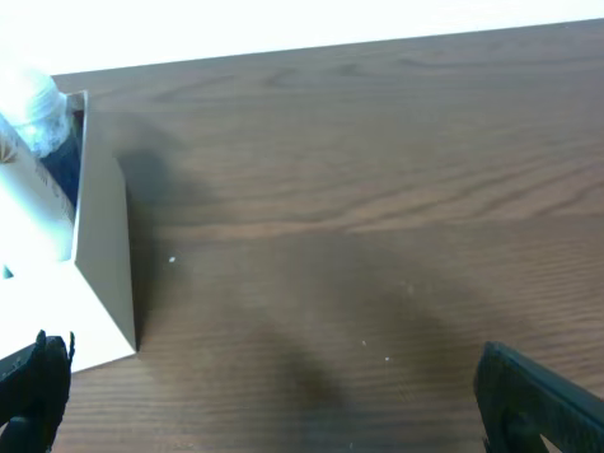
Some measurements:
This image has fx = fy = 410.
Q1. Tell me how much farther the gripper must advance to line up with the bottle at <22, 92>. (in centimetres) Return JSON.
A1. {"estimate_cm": 19.2}

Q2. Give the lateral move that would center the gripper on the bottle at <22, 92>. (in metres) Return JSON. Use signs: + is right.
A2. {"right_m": -0.156}

